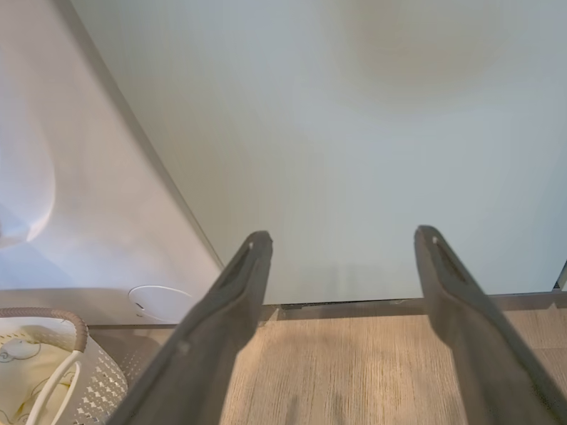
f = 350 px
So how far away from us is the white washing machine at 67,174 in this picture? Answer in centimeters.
37.6 centimeters

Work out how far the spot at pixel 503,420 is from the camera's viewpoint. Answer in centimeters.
5.7 centimeters

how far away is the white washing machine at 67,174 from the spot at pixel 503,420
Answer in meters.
0.410 meters

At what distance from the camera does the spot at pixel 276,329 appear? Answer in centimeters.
57.4 centimeters

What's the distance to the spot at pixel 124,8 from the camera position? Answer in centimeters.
24.9 centimeters

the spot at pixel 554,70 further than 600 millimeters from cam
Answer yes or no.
No

